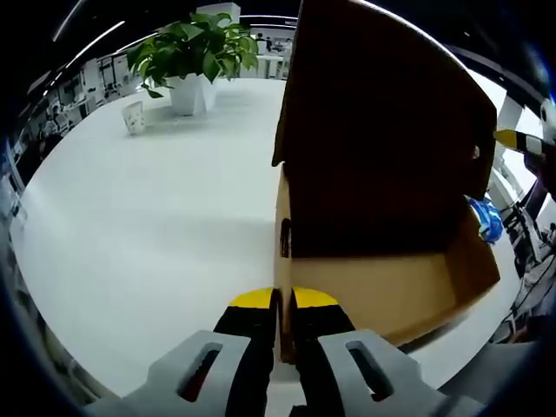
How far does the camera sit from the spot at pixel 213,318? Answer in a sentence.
The z-distance from the camera to the spot at pixel 213,318 is 14.4 centimeters.
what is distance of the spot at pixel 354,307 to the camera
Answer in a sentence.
The camera is separated from the spot at pixel 354,307 by 15.5 centimeters.
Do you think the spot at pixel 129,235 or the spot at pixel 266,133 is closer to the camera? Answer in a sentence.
Comparing how far the spot at pixel 129,235 and the spot at pixel 266,133 are from the camera, the nearer is the spot at pixel 129,235.
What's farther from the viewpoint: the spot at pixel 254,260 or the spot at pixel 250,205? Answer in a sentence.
Of the two, the spot at pixel 254,260 and the spot at pixel 250,205, the farther is the spot at pixel 250,205.
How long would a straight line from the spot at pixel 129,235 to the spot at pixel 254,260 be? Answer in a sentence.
The spot at pixel 129,235 and the spot at pixel 254,260 sit about 17.9 centimeters from each other.
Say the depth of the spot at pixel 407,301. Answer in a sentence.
The range from the camera to the spot at pixel 407,301 is 16.2 centimeters.
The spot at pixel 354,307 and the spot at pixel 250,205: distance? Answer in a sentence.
Between the spot at pixel 354,307 and the spot at pixel 250,205, the distance is 17.7 centimeters.
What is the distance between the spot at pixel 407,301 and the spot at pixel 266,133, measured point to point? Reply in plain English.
Straight-line distance, the spot at pixel 407,301 to the spot at pixel 266,133: 39.4 centimeters.
